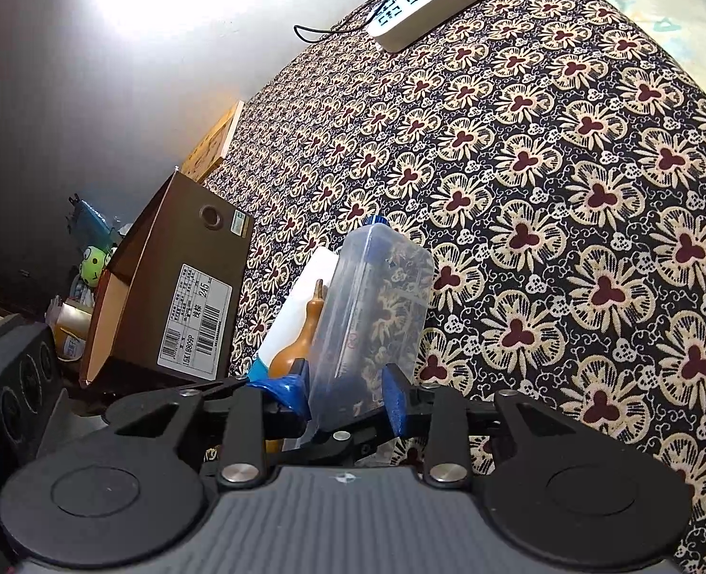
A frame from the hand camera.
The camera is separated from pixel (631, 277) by 12 centimetres.
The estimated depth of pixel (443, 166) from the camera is 22 centimetres.
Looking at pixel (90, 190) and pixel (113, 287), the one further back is pixel (90, 190).
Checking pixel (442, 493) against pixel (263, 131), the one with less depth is pixel (442, 493).
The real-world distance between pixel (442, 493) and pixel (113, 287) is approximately 62 centimetres.
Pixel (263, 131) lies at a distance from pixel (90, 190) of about 74 centimetres.
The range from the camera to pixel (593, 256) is 14 centimetres.
